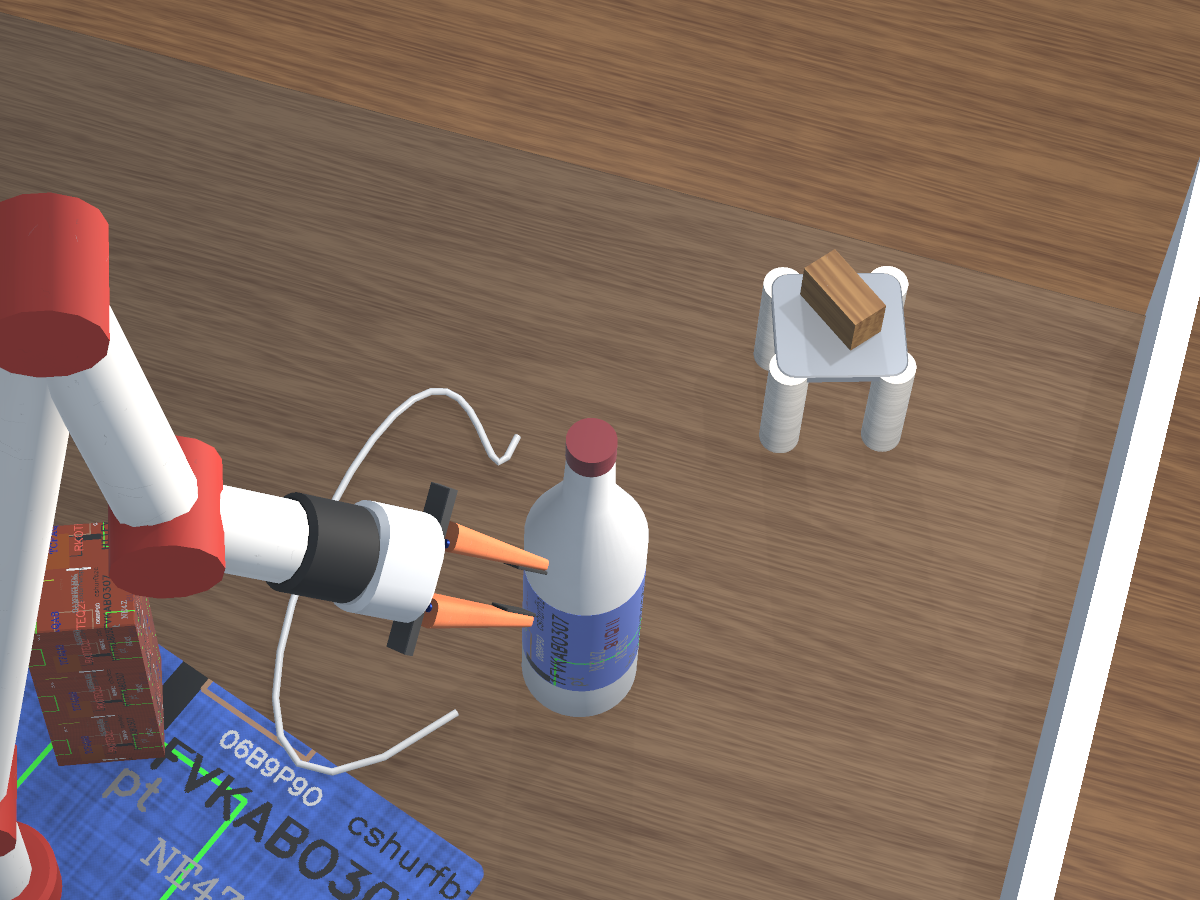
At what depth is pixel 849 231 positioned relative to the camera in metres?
3.224

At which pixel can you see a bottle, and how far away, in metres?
(584, 581), 1.880 metres

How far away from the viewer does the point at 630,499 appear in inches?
74.45

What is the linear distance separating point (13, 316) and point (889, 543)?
911mm

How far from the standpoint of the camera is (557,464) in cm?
213.8

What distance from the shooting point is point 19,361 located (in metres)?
1.362

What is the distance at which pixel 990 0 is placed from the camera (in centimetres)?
337.6

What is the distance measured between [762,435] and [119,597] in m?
0.498

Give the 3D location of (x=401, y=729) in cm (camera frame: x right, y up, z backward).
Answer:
(-13.0, -18.2, -203.7)

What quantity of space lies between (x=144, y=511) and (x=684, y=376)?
0.755m

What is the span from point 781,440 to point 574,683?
248mm

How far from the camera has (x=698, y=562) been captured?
82.84 inches

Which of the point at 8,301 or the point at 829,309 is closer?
the point at 8,301

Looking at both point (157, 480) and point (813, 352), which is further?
point (813, 352)

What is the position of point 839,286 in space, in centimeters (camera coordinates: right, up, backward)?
(15.9, 10.8, -206.6)

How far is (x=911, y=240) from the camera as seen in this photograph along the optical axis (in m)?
3.221

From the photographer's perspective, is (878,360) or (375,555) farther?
(878,360)

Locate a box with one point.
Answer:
(95,656)

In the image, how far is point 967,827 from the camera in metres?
2.016
